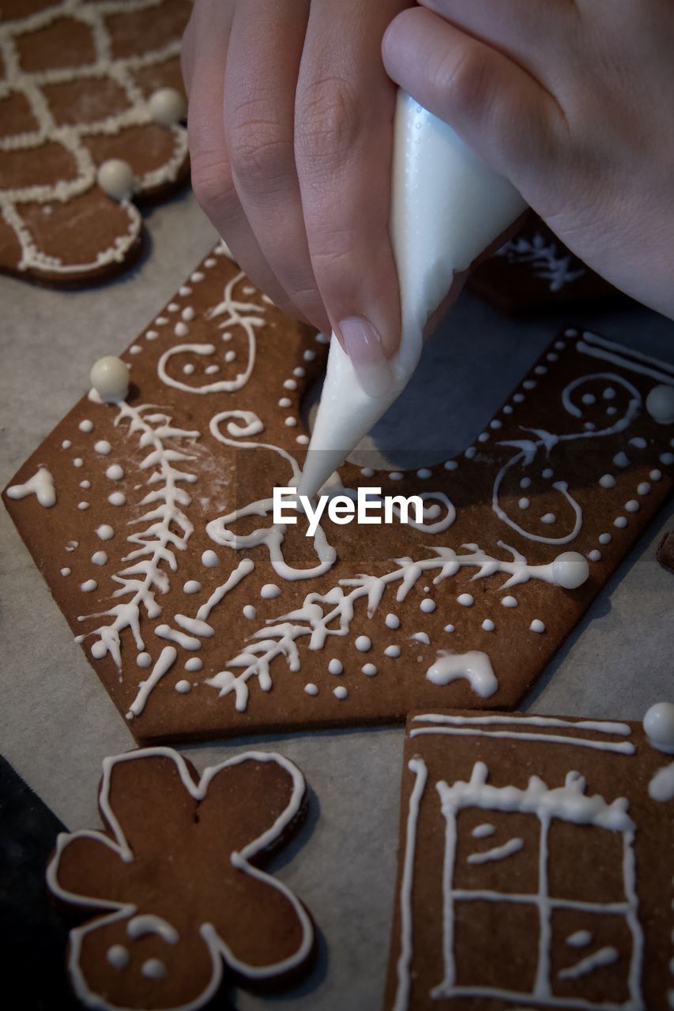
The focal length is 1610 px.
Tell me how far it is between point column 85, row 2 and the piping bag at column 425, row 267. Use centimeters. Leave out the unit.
20.1

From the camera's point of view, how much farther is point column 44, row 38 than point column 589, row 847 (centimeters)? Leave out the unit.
15.3

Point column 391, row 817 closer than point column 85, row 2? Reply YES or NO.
YES

